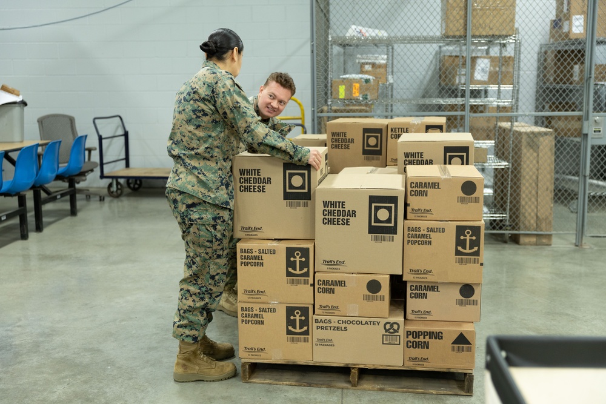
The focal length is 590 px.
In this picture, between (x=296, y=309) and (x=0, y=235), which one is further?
(x=0, y=235)

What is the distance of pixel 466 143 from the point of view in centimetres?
290

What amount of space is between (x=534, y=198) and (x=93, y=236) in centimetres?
408

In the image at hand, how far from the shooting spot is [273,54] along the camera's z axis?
739cm

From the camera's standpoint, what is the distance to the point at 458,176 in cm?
253

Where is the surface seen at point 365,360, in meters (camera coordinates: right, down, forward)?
(0.28, 0.72, 2.67)

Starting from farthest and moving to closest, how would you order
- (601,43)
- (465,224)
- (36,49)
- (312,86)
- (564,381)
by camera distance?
(36,49) → (601,43) → (312,86) → (465,224) → (564,381)

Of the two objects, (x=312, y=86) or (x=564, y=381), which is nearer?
(x=564, y=381)

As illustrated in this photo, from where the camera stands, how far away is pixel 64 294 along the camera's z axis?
159 inches

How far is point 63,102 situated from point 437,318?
21.9 feet

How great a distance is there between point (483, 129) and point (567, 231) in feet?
4.17

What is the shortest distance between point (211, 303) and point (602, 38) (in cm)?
489

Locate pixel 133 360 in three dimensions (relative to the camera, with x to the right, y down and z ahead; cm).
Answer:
(-88, 82, 304)

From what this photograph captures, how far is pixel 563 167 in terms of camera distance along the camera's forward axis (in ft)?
23.7

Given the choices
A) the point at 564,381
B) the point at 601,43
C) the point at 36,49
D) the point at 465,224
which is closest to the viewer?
the point at 564,381

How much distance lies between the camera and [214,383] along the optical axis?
2793mm

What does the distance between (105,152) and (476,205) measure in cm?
641

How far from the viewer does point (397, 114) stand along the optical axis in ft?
16.5

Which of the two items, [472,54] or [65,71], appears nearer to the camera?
[472,54]

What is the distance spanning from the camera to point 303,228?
2.67 meters

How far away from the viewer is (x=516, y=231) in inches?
204

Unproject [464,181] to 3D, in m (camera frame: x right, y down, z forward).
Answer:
(0.69, -0.09, 2.52)

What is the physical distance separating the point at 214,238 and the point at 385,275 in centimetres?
77
